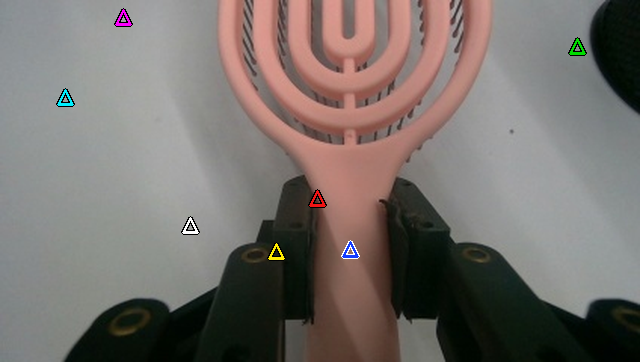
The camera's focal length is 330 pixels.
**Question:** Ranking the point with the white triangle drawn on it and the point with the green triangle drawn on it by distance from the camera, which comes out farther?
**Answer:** point with the green triangle drawn on it

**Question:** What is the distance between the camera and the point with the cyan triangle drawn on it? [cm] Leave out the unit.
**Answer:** 12.7

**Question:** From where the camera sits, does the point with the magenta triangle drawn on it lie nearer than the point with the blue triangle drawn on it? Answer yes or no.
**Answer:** No.

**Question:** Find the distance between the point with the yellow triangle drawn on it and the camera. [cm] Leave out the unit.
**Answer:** 6.5

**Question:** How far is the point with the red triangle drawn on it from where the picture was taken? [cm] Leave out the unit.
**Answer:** 7.7

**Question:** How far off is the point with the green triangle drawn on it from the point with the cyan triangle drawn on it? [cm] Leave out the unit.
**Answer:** 22.8

